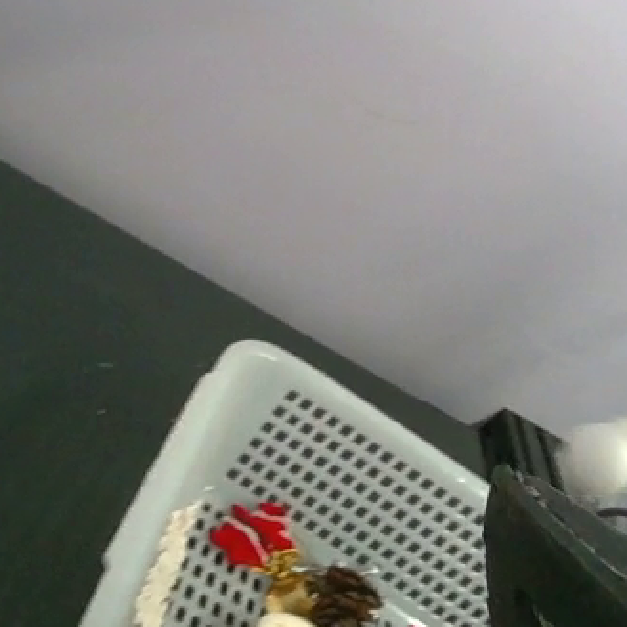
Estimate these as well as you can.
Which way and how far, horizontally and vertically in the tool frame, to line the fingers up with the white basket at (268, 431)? You'd move 2.5 centimeters to the right and 24.2 centimeters down.
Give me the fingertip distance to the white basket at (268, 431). Around 40.2 centimeters to the white basket at (268, 431).
